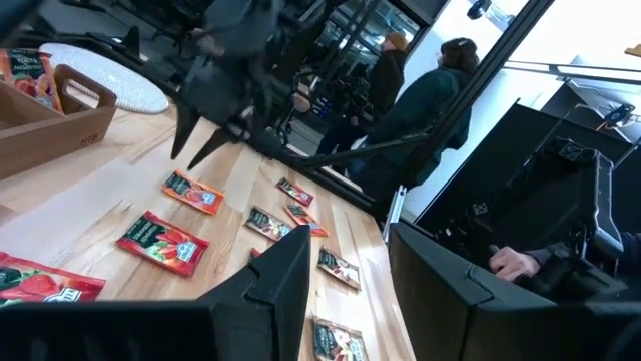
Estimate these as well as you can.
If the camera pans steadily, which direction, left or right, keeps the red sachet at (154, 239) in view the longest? left
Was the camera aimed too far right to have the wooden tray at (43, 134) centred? yes
